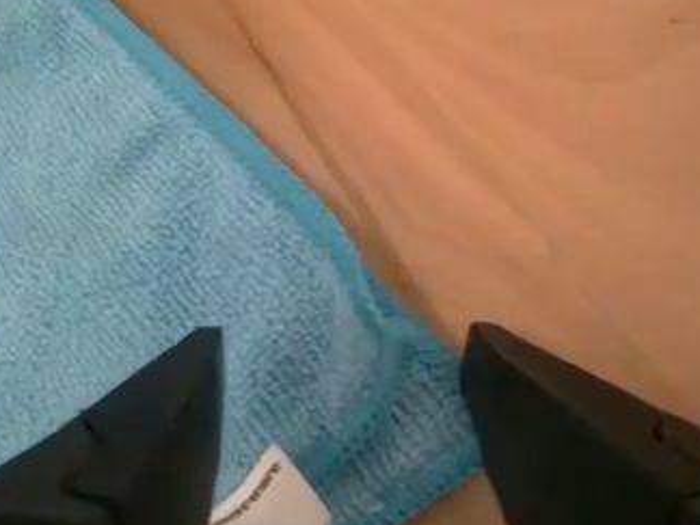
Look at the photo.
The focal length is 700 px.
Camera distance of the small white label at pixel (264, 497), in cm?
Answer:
11.6 cm
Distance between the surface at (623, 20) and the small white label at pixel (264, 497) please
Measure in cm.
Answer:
9.7 cm
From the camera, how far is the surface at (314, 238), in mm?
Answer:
124 mm
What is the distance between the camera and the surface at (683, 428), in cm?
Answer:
7.6 cm
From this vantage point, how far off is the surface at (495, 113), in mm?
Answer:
119 mm
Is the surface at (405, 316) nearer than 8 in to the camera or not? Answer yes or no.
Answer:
yes
